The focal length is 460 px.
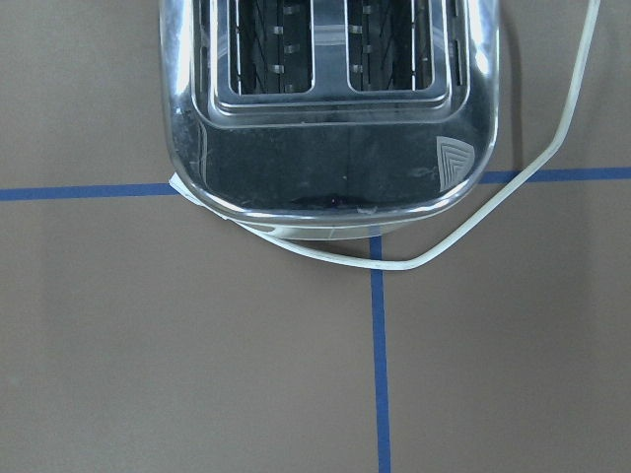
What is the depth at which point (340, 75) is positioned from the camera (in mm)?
204

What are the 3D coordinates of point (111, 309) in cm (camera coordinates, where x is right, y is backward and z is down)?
(-17.2, -38.7, 6.0)

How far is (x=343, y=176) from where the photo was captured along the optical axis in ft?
0.66

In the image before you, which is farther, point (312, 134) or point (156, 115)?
point (156, 115)

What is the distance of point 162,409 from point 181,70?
0.29 metres

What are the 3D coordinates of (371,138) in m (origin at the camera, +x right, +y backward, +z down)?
(0.025, -0.201, -0.044)

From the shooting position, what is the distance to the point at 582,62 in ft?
1.21

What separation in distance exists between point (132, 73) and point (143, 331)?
0.22m

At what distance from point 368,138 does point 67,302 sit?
0.32 metres

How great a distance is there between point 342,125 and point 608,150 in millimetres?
296

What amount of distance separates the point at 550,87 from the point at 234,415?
383 millimetres

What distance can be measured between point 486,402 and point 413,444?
0.227 feet

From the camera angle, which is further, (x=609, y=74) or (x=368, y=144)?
(x=609, y=74)

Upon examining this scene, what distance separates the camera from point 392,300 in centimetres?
38.1

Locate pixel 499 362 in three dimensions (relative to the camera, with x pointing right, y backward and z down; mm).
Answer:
(151, -376, 102)

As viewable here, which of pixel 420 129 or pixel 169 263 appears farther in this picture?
pixel 169 263

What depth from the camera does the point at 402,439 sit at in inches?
14.78

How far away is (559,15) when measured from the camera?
15.31 inches

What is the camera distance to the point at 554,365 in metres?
0.37

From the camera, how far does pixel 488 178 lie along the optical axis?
383 mm

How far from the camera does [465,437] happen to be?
37.4cm
